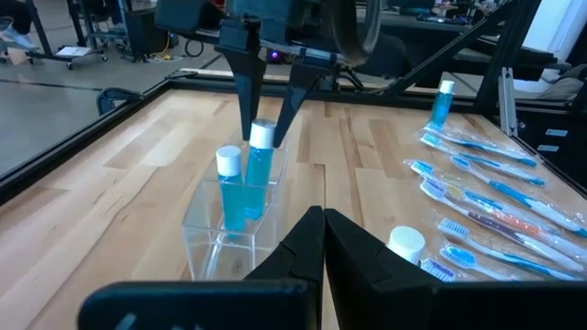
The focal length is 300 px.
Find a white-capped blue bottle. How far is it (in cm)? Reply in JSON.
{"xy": [263, 126], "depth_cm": 24.8}
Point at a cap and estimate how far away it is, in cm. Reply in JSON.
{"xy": [406, 243], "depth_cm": 20.0}
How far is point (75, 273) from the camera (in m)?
0.27
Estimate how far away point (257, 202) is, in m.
0.28
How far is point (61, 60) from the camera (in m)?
3.32
